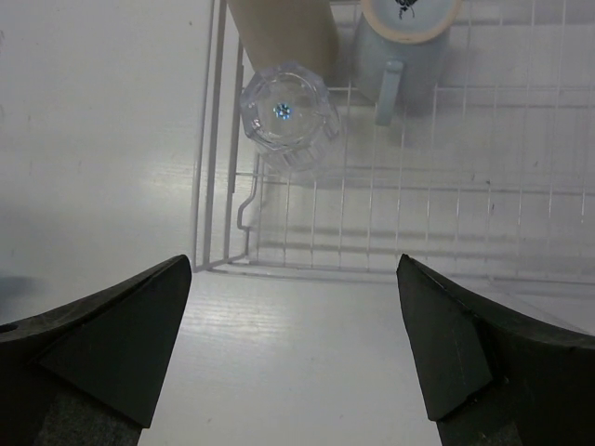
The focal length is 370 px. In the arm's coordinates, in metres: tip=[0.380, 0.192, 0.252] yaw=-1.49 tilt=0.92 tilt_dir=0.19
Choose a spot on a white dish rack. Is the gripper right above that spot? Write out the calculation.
White dish rack: at (465, 244)
Spot straight below the gripper: (334, 246)
Offset right in the picture ≈ 0.133 m
Offset up in the picture ≈ 0.002 m
Picture right, in the arm's axes = (cos(yaw), sin(yaw)) = (cos(-1.49), sin(-1.49)) = (0.081, -0.997)
Picture up, in the arm's axes = (-sin(yaw), cos(yaw)) = (0.997, 0.081)
Move = offset right × picture right + offset up × picture up = 0.133 × (0.081, -0.997) + 0.002 × (0.997, 0.081) = (0.013, -0.132) m
Goal = tip + move = (0.380, 0.192) + (0.013, -0.132) = (0.393, 0.060) m
Distance to move = √(0.013² + (-0.132)²) = 0.133 m
Lined up (within 0.02 m)? 0.133 ≥ 0.02, so no
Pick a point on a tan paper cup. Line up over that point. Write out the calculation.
Tan paper cup: at (284, 27)
Spot straight below the gripper: (334, 246)
Offset right in the picture ≈ -0.025 m
Offset up in the picture ≈ 0.155 m
Picture right, in the arm's axes = (cos(yaw), sin(yaw)) = (cos(-1.49), sin(-1.49)) = (0.081, -0.997)
Picture up, in the arm's axes = (-sin(yaw), cos(yaw)) = (0.997, 0.081)
Move = offset right × picture right + offset up × picture up = -0.025 × (0.081, -0.997) + 0.155 × (0.997, 0.081) = (0.153, 0.037) m
Goal = tip + move = (0.380, 0.192) + (0.153, 0.037) = (0.533, 0.229) m
Distance to move = √(0.153² + 0.037²) = 0.157 m
Lined up to begin with (within 0.02 m)? 0.157 ≥ 0.02, so no
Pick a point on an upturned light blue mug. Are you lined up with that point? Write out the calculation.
Upturned light blue mug: at (403, 59)
Spot straight below the gripper: (334, 246)
Offset right in the picture ≈ 0.060 m
Offset up in the picture ≈ 0.141 m
Picture right, in the arm's axes = (cos(yaw), sin(yaw)) = (cos(-1.49), sin(-1.49)) = (0.081, -0.997)
Picture up, in the arm's axes = (-sin(yaw), cos(yaw)) = (0.997, 0.081)
Move = offset right × picture right + offset up × picture up = 0.060 × (0.081, -0.997) + 0.141 × (0.997, 0.081) = (0.145, -0.048) m
Goal = tip + move = (0.380, 0.192) + (0.145, -0.048) = (0.525, 0.144) m
Distance to move = √(0.145² + (-0.048)²) = 0.153 m
Lined up (within 0.02 m)? 0.153 ≥ 0.02, so no
